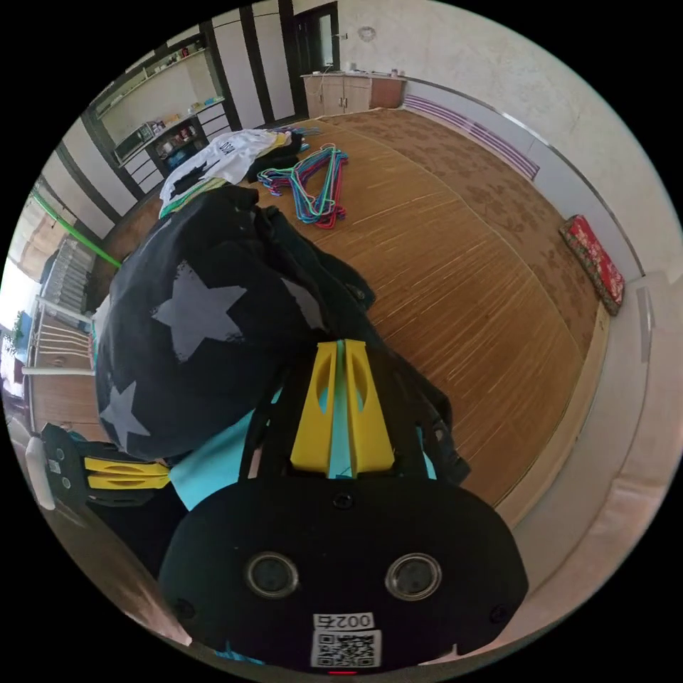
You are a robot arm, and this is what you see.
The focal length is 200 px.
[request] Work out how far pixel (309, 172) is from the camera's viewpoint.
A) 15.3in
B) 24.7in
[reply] B
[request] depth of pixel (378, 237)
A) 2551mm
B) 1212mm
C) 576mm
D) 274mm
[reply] C
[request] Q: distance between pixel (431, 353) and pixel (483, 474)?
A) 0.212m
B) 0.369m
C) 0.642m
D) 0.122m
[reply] B
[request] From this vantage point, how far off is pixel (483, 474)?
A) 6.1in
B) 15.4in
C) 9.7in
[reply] B
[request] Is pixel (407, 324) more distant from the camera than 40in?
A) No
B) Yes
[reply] A
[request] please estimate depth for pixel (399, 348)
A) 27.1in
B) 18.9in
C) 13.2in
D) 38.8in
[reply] B
